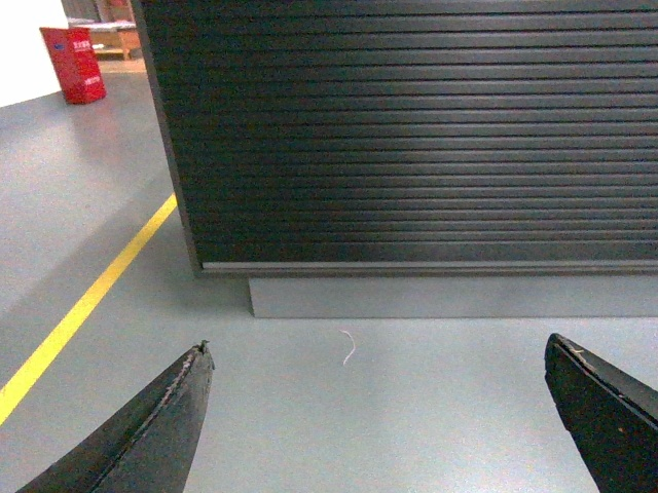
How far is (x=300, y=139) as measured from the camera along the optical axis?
709mm

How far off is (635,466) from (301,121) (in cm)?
68.4

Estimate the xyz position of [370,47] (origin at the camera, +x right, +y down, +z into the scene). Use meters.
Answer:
(0.049, -0.325, 0.643)

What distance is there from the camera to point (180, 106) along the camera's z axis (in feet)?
2.245

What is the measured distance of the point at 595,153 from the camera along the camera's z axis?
69.5 cm

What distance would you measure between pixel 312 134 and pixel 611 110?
484 millimetres

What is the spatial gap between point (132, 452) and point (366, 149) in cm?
68.3

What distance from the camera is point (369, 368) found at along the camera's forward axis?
734mm

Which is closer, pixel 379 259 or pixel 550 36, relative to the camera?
pixel 550 36

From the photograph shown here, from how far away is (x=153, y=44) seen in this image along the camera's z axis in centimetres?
61.5

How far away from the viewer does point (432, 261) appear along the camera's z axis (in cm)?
83.5

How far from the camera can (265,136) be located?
2.325 feet

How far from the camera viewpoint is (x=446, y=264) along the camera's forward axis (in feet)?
2.758

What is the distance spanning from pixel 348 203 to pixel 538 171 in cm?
33.3

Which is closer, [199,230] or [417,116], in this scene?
[417,116]

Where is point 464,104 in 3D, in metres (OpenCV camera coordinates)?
(0.200, -0.243, 0.660)
